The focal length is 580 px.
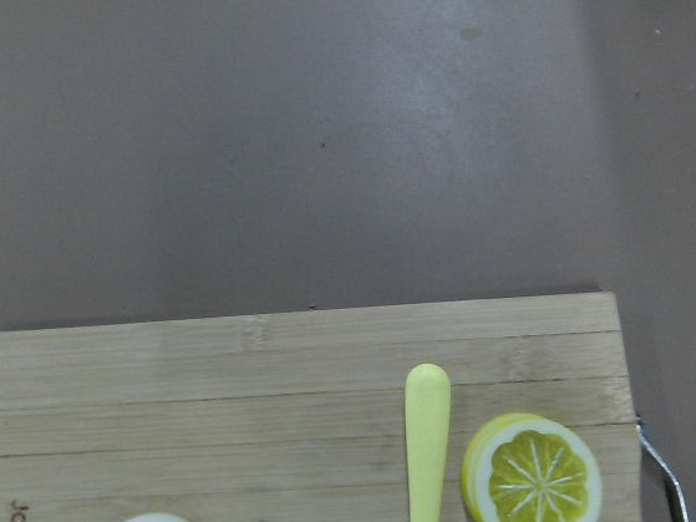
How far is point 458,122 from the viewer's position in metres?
0.335

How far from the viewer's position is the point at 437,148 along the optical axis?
1.090ft

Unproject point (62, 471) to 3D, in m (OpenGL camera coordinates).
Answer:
(-0.144, -0.106, -0.294)

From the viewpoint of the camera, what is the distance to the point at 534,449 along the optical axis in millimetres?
260

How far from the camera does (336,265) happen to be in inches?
12.63

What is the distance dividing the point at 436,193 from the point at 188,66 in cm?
17.2

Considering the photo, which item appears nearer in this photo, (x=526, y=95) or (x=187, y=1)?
(x=526, y=95)

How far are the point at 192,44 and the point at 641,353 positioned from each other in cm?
31.6

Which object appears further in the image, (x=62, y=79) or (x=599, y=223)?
(x=62, y=79)

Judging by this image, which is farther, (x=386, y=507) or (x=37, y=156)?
(x=37, y=156)

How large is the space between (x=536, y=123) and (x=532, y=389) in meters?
0.152

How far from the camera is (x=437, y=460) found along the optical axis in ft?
0.890

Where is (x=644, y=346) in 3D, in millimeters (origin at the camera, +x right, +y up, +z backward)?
(155, -45, -296)

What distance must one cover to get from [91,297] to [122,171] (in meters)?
0.076

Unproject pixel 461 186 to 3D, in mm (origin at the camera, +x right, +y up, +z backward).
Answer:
(64, 42, -326)

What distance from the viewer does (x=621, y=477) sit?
0.268 meters

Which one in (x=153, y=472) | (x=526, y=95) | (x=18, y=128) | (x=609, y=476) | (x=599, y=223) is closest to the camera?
(x=609, y=476)

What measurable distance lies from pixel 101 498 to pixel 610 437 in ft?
0.826

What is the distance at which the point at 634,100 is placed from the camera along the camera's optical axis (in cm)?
32.9

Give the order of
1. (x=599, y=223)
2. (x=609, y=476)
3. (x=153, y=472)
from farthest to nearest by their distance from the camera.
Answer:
(x=599, y=223)
(x=153, y=472)
(x=609, y=476)

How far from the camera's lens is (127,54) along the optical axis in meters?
0.363

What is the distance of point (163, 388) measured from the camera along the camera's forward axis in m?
0.299

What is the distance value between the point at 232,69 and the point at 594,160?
8.70 inches
